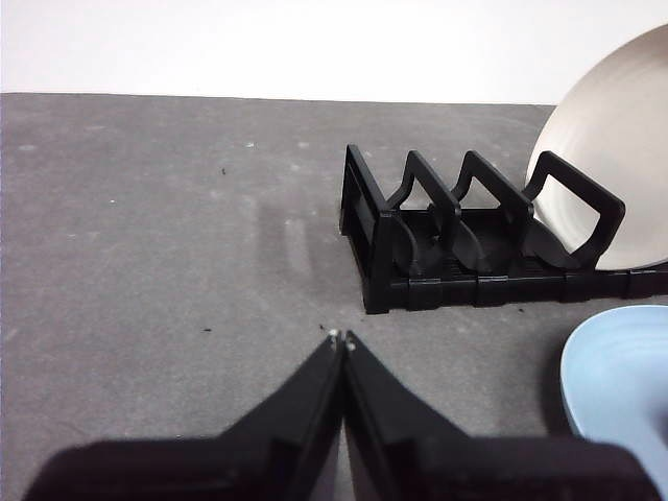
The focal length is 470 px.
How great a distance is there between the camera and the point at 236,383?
0.870ft

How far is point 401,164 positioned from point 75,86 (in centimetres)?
49.1

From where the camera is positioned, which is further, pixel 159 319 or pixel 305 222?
pixel 305 222

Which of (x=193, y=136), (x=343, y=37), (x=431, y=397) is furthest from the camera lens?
(x=343, y=37)

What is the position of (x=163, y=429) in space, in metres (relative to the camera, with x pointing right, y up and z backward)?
(-0.089, -0.089, -0.237)

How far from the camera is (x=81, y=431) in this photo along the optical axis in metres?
0.23

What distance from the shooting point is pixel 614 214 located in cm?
33.1

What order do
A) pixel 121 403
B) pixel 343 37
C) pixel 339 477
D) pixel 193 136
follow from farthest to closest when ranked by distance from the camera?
pixel 343 37 → pixel 193 136 → pixel 121 403 → pixel 339 477

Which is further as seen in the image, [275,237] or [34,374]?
[275,237]

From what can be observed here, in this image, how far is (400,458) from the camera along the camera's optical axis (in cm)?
6.3

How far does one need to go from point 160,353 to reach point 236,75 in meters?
0.55

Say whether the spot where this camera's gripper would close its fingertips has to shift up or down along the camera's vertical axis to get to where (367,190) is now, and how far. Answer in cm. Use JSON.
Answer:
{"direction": "up", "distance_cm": 6.8}

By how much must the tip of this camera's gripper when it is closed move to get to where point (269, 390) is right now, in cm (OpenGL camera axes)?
(-4.0, -5.1, -13.0)

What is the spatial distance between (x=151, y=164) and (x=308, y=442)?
478 mm

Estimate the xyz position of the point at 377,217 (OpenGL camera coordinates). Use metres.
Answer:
(0.022, 0.020, -0.288)

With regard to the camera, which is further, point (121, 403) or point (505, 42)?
point (505, 42)

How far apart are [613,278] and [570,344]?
0.335ft

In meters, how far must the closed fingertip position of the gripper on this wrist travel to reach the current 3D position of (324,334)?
0.17

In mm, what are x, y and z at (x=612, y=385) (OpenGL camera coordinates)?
(162, -81, -285)

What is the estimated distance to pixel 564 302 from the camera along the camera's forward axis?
1.170ft

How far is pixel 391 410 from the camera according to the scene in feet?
0.28

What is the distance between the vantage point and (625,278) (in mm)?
352

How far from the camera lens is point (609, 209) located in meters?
0.34

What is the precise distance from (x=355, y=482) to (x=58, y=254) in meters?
0.33

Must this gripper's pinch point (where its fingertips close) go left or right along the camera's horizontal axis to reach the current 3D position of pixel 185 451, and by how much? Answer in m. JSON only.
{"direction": "left", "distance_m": 0.018}

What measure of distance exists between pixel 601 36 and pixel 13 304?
889mm

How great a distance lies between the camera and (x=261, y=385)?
0.27 m
